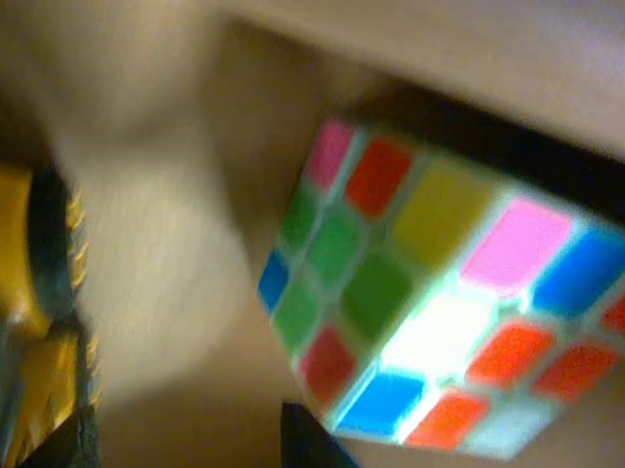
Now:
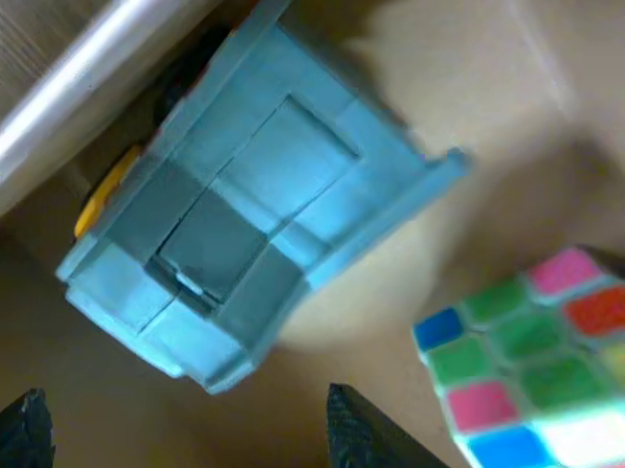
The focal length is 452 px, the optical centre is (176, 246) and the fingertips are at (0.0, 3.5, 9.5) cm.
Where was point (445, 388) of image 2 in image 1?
[296, 356]
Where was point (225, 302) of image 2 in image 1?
out of view
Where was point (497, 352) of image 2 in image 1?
[318, 285]
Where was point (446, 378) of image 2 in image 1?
[295, 343]
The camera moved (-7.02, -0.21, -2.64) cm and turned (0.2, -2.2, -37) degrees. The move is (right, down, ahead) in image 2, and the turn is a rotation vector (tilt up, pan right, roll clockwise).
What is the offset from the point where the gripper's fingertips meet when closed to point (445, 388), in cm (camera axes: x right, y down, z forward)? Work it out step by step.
Match in image 1: (296, 356)
Lens distortion: small
Corrected for the turn = (296, 356) rotated by (-0.2, 2.2, 37) degrees = (222, 414)
Shift in x = 222 - 445 = -223 px
Pixels from centre = 222 - 176 = 46 px
Depth = (focal length * move right - pixels from centre * move ahead) / shift = (452 * (-7.02) - 46 * (-2.64)) / (-223) = (-3173.04 - (-121.44)) / (-223) = -3051.6 / (-223) = 13.7 cm
Right of the camera = (x - centre x) * depth / focal length = (445 - 176) * 13.7 / 452 = 8.2 cm
Down from the camera = (y - centre y) * depth / focal length = (388 - 246) * 13.7 / 452 = 4.3 cm
Offset = (right, down, depth) - fingertips = (8.2, 4.3, 13.7) - (0.0, 3.5, 9.5) = (8.2, 0.8, 4.2) cm
Would closing now pinch that exact spot? no
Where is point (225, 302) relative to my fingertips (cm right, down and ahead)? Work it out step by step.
Match in image 1: out of view, so can't triangulate
Depth ≈ 9.3 cm
Right of the camera = (x - centre x) * depth / focal length = (225 - 176) * 9.3 / 452 = 1.0 cm
Down from the camera = (y - centre y) * depth / focal length = (302 - 246) * 9.3 / 452 = 1.2 cm
Offset = (right, down, depth) - fingertips = (1.0, 1.2, 9.3) - (0.0, 3.5, 9.5) = (1.0, -2.3, -0.2) cm
Would closing now pinch that exact spot? no
